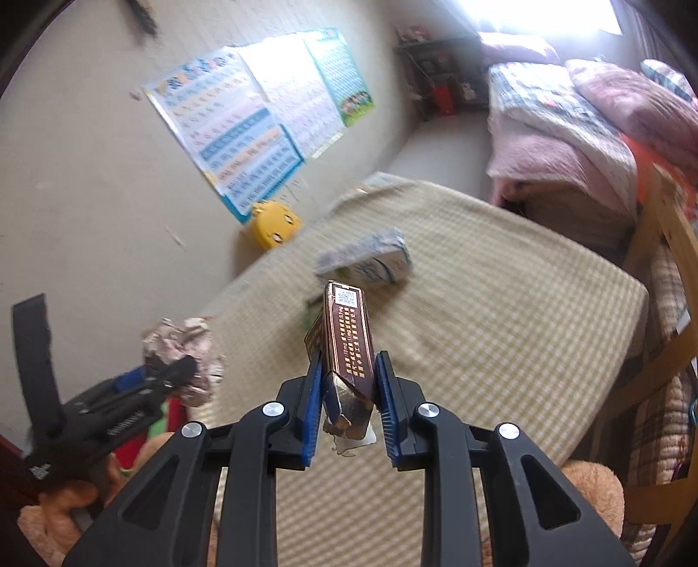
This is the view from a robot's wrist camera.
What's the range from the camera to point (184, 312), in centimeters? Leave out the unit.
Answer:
66.8
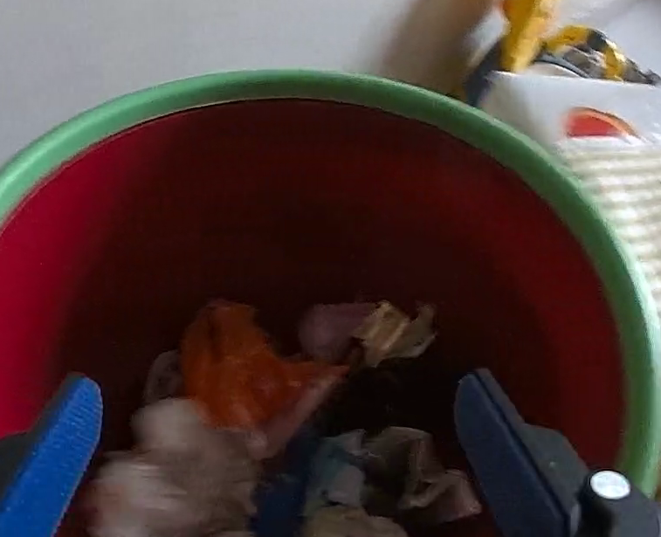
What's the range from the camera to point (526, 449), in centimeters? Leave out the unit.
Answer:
8.5
